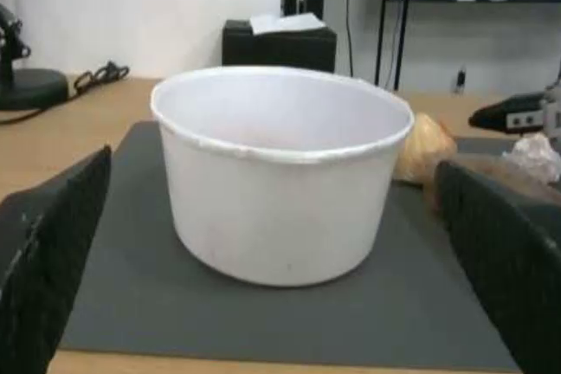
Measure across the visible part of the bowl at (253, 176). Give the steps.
Physical span: about 17.7 cm
Opposite edges: (166, 176), (391, 176)
Span in pixels = 391 - 166 = 225 px
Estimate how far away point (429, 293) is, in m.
0.33
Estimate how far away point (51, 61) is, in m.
0.87
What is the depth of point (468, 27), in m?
2.95
